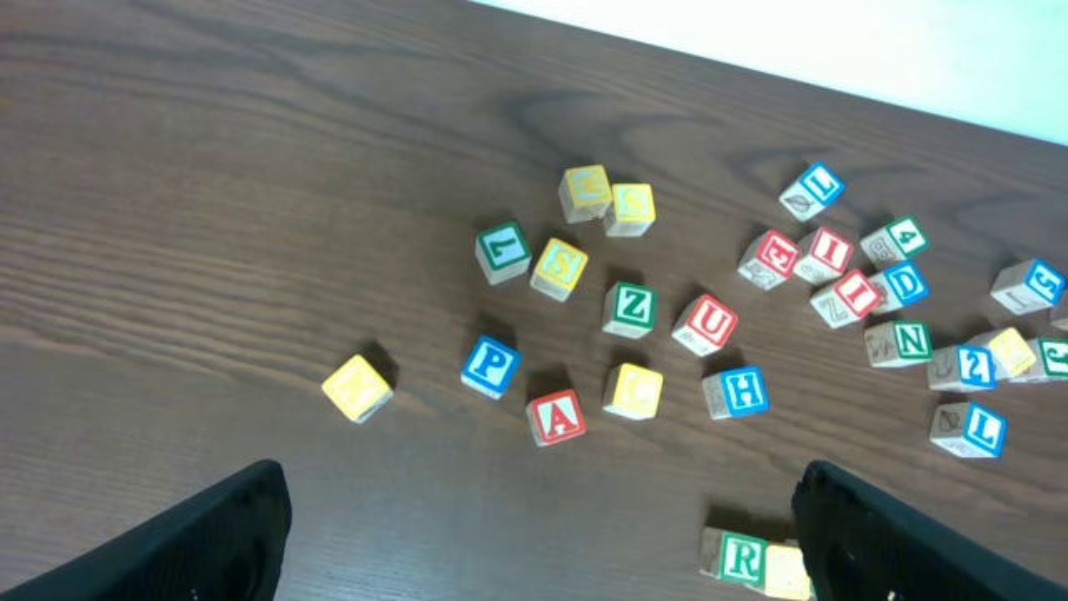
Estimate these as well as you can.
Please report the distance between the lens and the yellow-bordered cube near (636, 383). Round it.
Approx. 14 inches
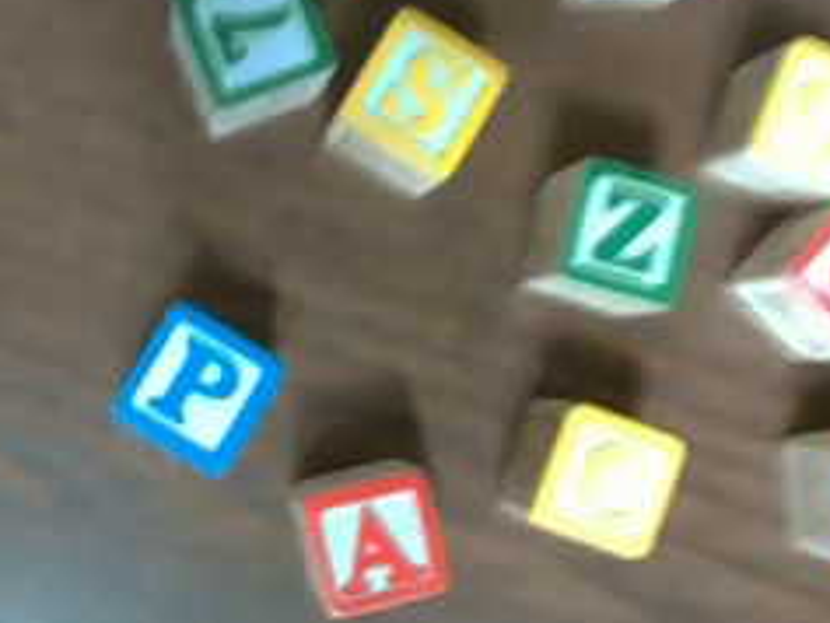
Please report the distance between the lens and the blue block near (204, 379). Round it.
Approx. 10 inches
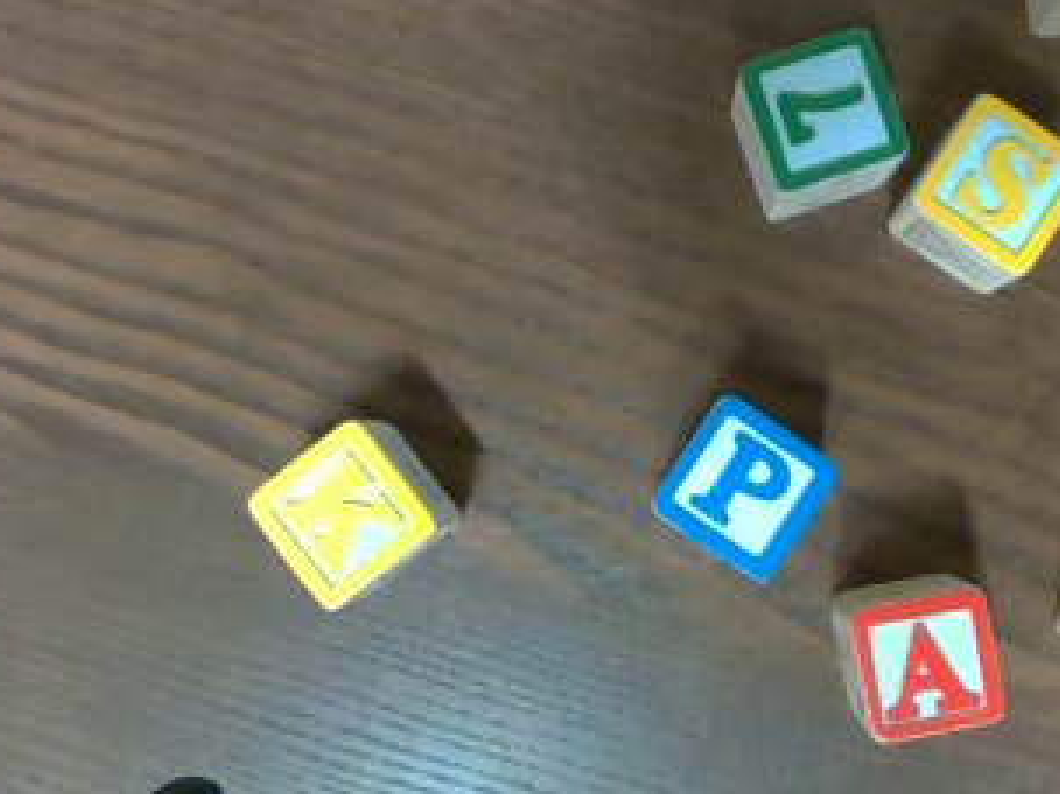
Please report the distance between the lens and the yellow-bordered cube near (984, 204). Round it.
Approx. 10 inches
